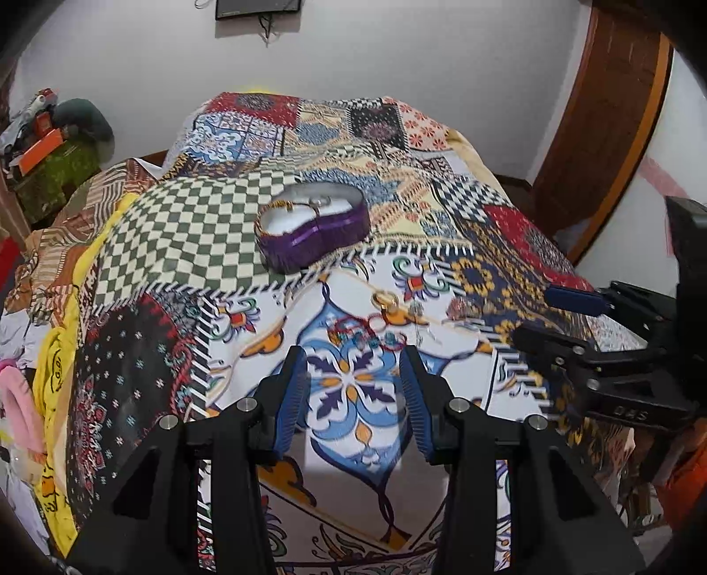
1. For my lab report, what is the width of the purple heart-shaped jewelry box seen at x=314, y=230? Use a full sentence.
Width-wise, the purple heart-shaped jewelry box seen at x=314, y=230 comes in at 100 mm.
2. For the log: distance between the patchwork bedspread seen at x=186, y=221 and the purple heart-shaped jewelry box seen at x=314, y=230? Use a full sentence.
A straight line from the patchwork bedspread seen at x=186, y=221 to the purple heart-shaped jewelry box seen at x=314, y=230 would be 152 mm long.
